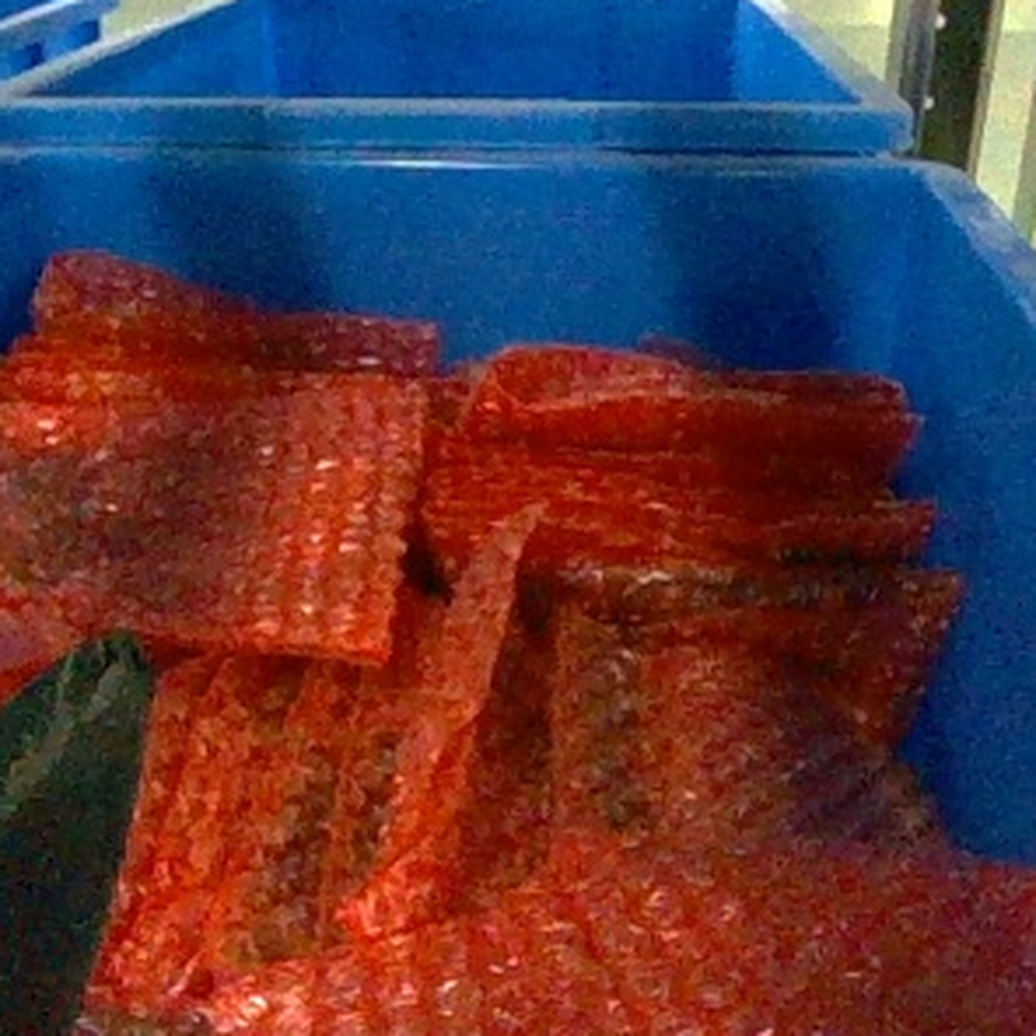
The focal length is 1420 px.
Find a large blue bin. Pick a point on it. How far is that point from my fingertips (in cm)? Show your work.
Where the fingertips would meet: pixel (708, 695), depth ≈ 10.1 cm
Large blue bin: pixel (652, 68), depth ≈ 94.8 cm
Forward = object depth - fingertip depth = 94.8 - 10.1 = 84.7 cm
Right of the fingertips ≈ 3.8 cm
Down from the fingertips ≈ -23.0 cm
Straight-line distance = √(forward² + right² + down²) = √(84.7² + 3.8² + (-23.0)²) = 87.8 cm
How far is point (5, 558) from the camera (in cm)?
37.7
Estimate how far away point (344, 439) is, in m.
0.413
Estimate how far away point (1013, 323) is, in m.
0.360
